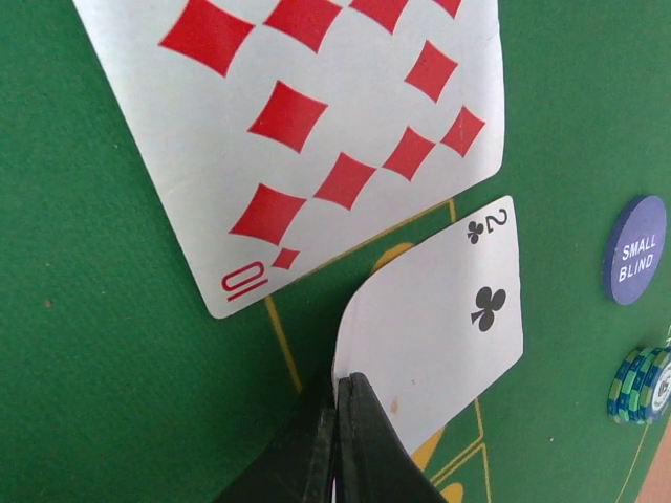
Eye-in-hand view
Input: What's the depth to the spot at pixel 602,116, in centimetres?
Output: Roughly 13.7 cm
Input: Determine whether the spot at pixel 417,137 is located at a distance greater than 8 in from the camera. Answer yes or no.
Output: No
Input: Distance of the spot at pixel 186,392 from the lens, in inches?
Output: Roughly 3.0 in
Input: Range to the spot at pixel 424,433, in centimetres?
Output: Roughly 11.9 cm
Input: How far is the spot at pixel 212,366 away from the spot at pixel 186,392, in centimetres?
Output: Roughly 0.7 cm
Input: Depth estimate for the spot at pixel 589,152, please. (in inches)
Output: Roughly 5.4 in
